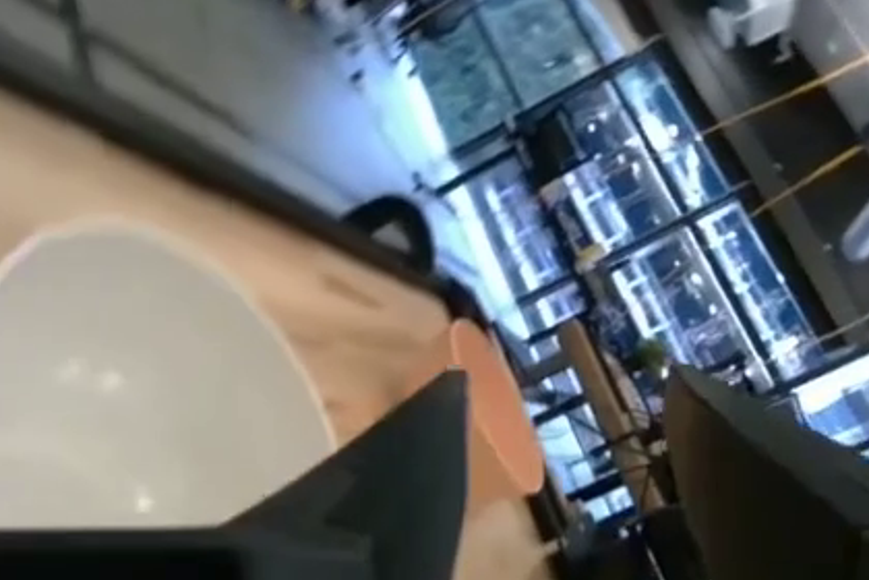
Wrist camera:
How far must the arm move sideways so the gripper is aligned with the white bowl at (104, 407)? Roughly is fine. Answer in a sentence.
To line the gripper up with the white bowl at (104, 407), it needs to move 17 centimetres to the left.
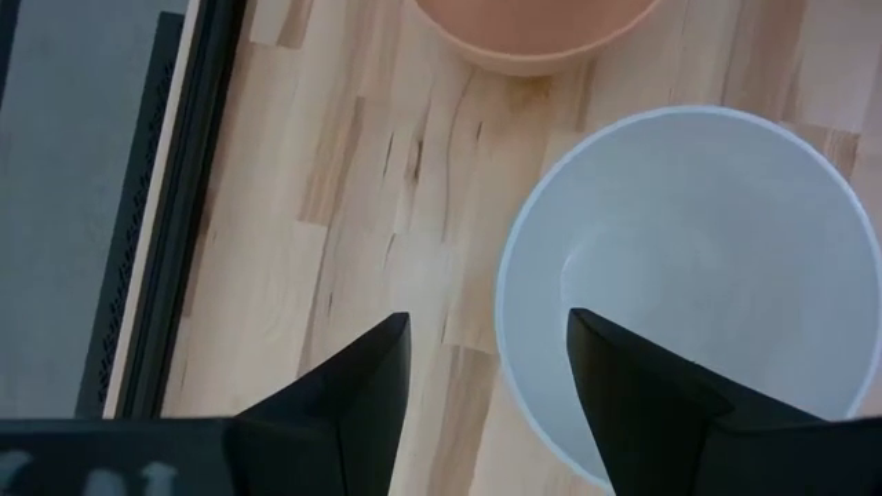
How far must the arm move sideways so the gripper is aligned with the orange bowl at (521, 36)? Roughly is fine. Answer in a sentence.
To line the gripper up with the orange bowl at (521, 36), it needs to move 4 centimetres to the right.
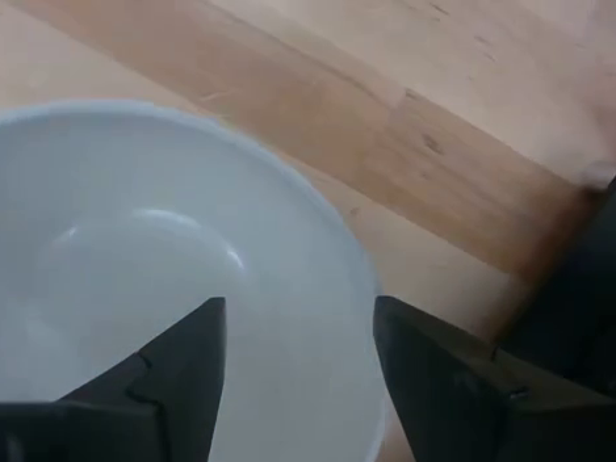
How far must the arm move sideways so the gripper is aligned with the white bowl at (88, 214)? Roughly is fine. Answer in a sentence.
To line the gripper up with the white bowl at (88, 214), it needs to move 8 centimetres to the left.
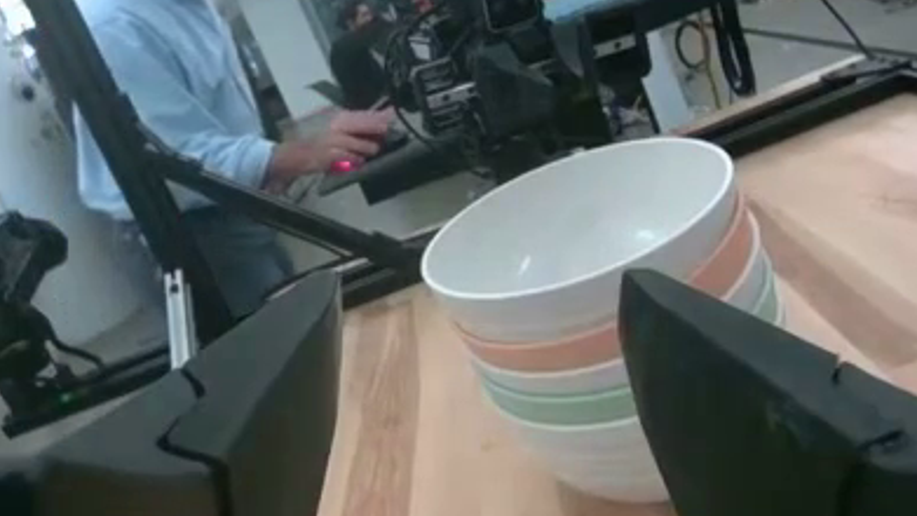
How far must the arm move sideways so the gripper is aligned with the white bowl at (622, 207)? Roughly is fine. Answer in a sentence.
To line the gripper up with the white bowl at (622, 207), it needs to move 10 centimetres to the right.
